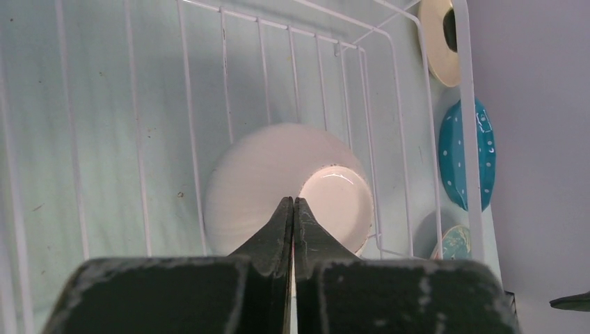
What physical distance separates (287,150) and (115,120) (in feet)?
0.34

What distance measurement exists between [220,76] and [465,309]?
0.22 m

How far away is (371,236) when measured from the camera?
332mm

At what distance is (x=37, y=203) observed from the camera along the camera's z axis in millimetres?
151

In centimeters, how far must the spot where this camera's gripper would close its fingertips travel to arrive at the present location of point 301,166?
2.0

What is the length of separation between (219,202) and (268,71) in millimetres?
133

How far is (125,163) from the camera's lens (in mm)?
178

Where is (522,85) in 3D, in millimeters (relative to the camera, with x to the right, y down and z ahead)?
(420, -153, 551)

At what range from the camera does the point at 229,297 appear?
32 millimetres

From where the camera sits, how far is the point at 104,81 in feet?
0.56

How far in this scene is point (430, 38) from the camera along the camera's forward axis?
1.431ft

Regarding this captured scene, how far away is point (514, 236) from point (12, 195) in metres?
0.80

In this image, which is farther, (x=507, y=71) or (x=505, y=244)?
(x=505, y=244)

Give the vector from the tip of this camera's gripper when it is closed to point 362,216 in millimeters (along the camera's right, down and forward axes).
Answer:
(35, 6, 0)

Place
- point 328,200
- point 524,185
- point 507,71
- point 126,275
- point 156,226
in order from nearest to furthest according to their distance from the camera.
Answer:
point 126,275 < point 328,200 < point 156,226 < point 507,71 < point 524,185

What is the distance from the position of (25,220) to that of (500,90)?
2.313 ft

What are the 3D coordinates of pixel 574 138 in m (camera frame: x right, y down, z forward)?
(0.490, -0.053, 0.522)

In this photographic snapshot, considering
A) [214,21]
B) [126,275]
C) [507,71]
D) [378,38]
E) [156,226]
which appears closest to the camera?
[126,275]

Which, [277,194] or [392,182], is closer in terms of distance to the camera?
[277,194]

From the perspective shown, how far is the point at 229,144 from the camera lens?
22.4 cm

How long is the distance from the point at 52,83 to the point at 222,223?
116 mm

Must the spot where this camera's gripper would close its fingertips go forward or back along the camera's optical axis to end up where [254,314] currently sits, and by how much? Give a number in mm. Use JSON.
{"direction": "back", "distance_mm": 106}

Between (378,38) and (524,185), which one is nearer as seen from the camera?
(378,38)

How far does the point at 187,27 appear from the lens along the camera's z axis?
205 mm

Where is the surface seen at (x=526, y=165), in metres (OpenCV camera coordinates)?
(0.455, -0.006, 0.586)

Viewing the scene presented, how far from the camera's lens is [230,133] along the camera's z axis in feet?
0.73

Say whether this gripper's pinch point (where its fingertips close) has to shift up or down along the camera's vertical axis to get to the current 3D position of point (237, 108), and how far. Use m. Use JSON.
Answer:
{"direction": "up", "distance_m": 0.063}
